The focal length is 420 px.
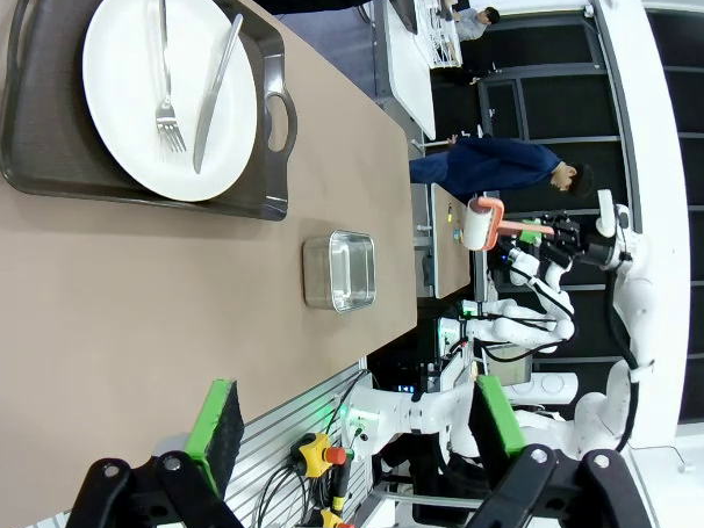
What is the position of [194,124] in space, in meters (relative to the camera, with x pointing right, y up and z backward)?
(-0.170, 0.152, -0.420)

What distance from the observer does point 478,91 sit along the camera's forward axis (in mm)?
4474

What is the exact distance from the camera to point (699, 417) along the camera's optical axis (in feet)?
10.62

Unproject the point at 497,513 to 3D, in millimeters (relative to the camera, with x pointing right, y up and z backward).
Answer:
(32, -54, -77)

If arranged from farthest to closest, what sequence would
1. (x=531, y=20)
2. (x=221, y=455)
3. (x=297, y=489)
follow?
1. (x=531, y=20)
2. (x=297, y=489)
3. (x=221, y=455)

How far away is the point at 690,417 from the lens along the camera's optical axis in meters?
3.29

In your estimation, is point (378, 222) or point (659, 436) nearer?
point (378, 222)

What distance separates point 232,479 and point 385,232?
0.65m

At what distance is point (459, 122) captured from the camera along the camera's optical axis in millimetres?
4603

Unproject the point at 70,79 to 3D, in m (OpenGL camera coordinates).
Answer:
(-0.240, 0.159, -0.279)

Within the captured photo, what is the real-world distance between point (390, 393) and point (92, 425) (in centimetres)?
89.7

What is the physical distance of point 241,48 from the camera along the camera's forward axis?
1.560ft

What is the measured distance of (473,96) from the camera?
451.3 centimetres

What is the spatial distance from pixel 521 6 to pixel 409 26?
3.69m

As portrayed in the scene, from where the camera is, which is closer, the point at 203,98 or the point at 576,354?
the point at 203,98

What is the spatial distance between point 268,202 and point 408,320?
2.331ft

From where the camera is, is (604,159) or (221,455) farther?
(604,159)

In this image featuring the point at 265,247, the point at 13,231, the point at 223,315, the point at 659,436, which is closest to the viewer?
the point at 13,231

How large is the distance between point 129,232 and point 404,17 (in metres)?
1.37

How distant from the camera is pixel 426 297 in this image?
2.09 m

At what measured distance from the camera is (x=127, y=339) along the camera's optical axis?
1.136 feet

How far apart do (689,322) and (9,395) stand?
15.929 feet

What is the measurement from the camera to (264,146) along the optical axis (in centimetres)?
54.6
